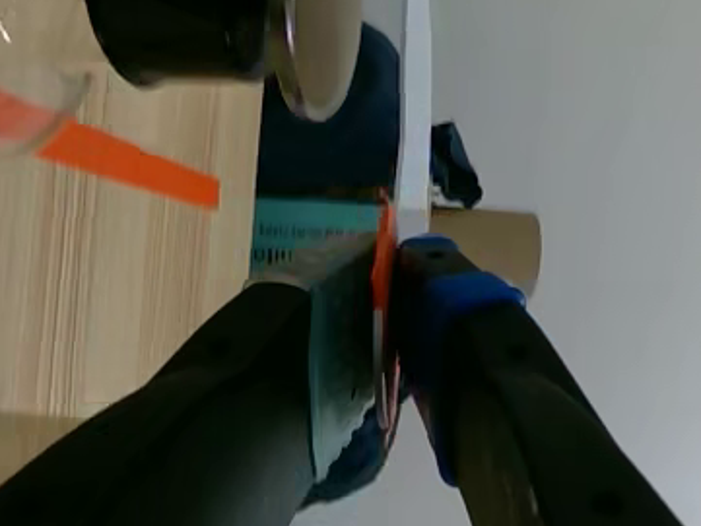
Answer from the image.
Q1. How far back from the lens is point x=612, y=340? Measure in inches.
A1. 50.3 inches or so.

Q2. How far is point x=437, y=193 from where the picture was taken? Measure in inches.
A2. 25.6 inches, roughly.

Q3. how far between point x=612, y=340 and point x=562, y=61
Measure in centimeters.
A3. My estimate is 52.5 centimeters.

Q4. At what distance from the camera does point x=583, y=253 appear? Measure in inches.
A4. About 46.3 inches.

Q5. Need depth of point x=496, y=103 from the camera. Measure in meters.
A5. 1.058 meters or so.

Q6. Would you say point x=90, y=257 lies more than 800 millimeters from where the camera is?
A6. no

